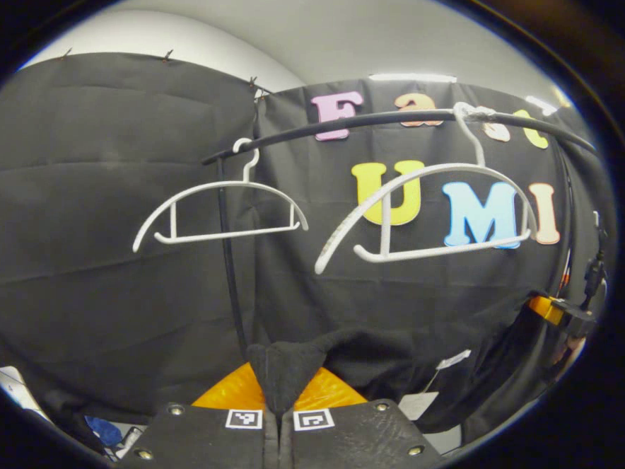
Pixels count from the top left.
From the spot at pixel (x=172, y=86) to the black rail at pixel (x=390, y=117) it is 1103 millimetres.
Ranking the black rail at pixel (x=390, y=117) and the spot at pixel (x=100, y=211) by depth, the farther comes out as the spot at pixel (x=100, y=211).
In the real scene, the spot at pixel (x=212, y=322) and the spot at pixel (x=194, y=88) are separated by 1382 millimetres, point to point.
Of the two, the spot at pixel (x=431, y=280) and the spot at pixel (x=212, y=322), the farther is the spot at pixel (x=212, y=322).
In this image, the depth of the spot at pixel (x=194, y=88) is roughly 823 millimetres.
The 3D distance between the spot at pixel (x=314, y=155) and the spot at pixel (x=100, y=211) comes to 1004 millimetres.
